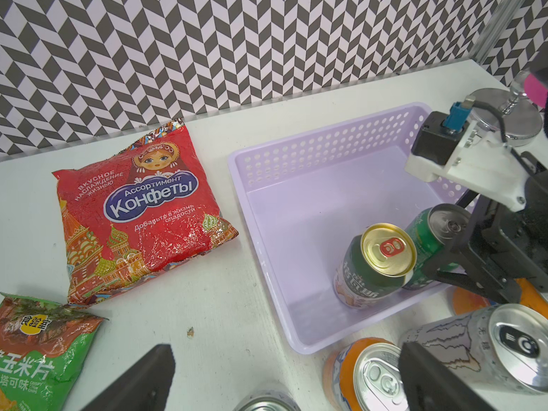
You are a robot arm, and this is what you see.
Find the distance between the lavender basket at (319, 142) and the dark green gold-topped can at (377, 267). Answer: Around 21.7 centimetres
how long the dark green gold-topped can at (377, 267) is? Answer: Around 11.1 centimetres
Say the depth of the lavender basket at (319, 142). Answer: Around 38.4 centimetres
